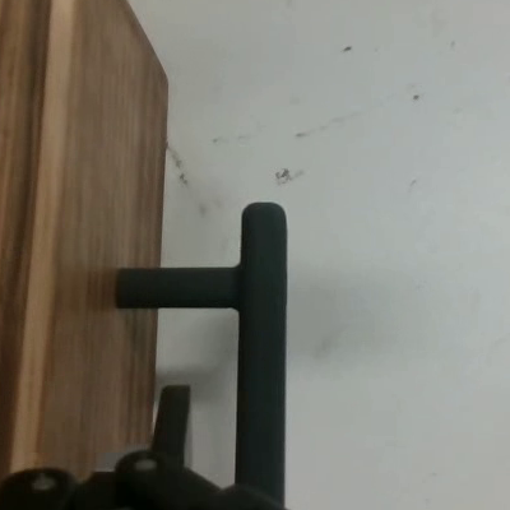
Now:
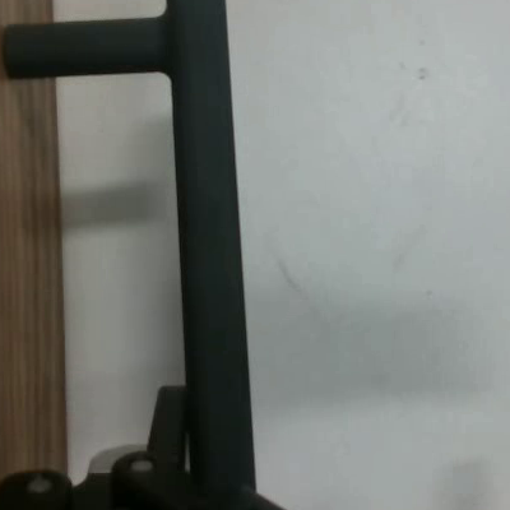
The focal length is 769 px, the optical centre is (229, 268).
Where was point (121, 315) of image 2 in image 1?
out of view
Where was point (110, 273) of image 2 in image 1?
out of view
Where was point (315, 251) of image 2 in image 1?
out of view
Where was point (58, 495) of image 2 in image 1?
on the gripper
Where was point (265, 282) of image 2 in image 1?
out of view
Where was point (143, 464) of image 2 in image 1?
on the gripper
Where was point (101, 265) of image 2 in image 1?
out of view
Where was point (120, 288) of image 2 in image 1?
out of view
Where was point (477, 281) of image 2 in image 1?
out of view
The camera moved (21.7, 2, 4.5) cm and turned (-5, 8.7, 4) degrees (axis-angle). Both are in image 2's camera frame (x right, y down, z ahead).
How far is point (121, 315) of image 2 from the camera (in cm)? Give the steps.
In image 1: out of view, so can't triangulate
Estimated depth ≈ 25.2 cm
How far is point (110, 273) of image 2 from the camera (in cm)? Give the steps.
In image 1: out of view, so can't triangulate
Estimated depth ≈ 25.4 cm
